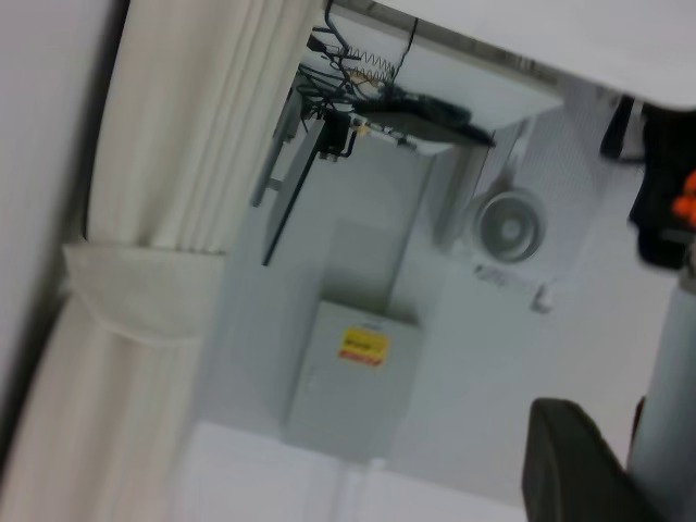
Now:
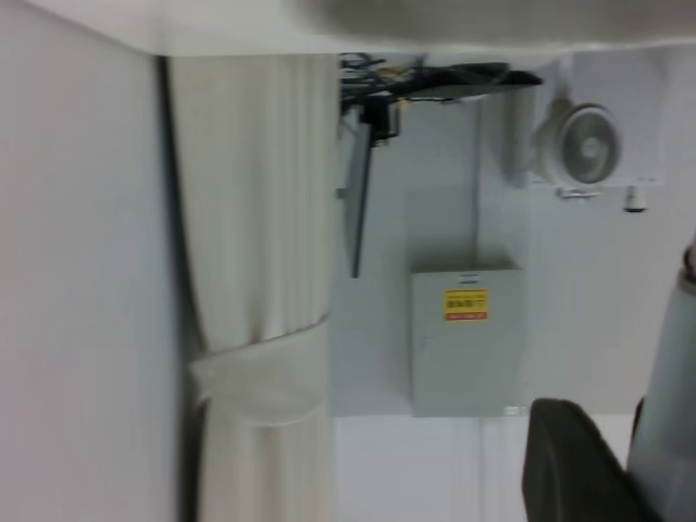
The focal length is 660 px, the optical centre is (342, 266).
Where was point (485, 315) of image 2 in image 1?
[378, 363]
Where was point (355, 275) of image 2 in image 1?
[265, 263]
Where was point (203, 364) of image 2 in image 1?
[77, 251]
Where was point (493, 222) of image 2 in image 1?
[411, 277]
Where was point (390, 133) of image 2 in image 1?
[342, 152]
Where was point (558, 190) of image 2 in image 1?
[478, 268]
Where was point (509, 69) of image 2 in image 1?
[471, 120]
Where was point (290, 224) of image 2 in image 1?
[218, 137]
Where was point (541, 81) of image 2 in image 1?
[493, 143]
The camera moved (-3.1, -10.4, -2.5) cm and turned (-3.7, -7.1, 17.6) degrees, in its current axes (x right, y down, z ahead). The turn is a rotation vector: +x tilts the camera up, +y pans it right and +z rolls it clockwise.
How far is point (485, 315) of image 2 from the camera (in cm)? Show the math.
Match in image 1: (378, 363)
Lens distortion: small
Corrected for the turn = (378, 363) rotated by (3.7, 7.1, -17.6) degrees = (481, 294)
Parallax in y = 294 − 315 = -21 px
Pixels from centre = 294 − 266 = 28 px
Depth = (focal length × move down − pixels from centre × move ahead) ÷ parallax = (660 × (-10.4) − 28 × (-2.5)) ÷ (-21) = (-6864 − (-70)) ÷ (-21) = -6794 ÷ (-21) = 323.5 cm
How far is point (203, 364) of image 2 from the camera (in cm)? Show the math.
Match in image 1: (77, 251)
Lens distortion: small
Corrected for the turn = (77, 251) rotated by (3.7, 7.1, -17.6) degrees = (168, 276)
Parallax in y = 276 − 364 = -88 px
Pixels from centre = 276 − 266 = 10 px
Depth = (focal length × move down − pixels from centre × move ahead) ÷ parallax = (660 × (-10.4) − 10 × (-2.5)) ÷ (-88) = (-6864 − (-25)) ÷ (-88) = -6839 ÷ (-88) = 77.7 cm
